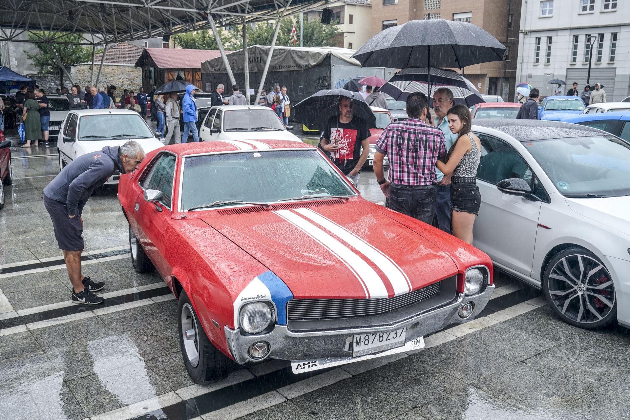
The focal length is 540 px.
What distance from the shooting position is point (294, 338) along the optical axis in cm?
307

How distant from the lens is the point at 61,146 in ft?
36.9

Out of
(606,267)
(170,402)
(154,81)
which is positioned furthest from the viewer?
(154,81)

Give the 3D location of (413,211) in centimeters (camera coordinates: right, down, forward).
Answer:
(94, 1, 518)

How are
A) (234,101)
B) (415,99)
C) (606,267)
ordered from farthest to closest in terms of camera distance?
(234,101) → (415,99) → (606,267)

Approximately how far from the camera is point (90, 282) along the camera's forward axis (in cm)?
518

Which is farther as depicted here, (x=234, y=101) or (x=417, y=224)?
(x=234, y=101)

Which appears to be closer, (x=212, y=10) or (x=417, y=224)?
(x=417, y=224)

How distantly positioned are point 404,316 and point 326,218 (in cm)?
108

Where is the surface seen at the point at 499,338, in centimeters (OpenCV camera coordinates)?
(148, 103, 434)

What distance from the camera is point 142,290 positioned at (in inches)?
212

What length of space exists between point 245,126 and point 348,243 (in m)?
8.75

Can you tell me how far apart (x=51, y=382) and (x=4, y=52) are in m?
40.6

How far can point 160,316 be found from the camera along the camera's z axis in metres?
4.75

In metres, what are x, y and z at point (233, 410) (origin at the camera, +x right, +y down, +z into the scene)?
(-0.50, 1.23, 3.31)

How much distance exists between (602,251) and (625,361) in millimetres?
821

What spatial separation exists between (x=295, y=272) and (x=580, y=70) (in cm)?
4408

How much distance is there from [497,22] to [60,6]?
3312 cm

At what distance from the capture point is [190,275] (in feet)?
11.4

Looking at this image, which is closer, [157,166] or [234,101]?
[157,166]

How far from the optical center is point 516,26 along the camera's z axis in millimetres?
45156

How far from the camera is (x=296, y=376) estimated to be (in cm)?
374

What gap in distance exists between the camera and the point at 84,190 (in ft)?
15.5
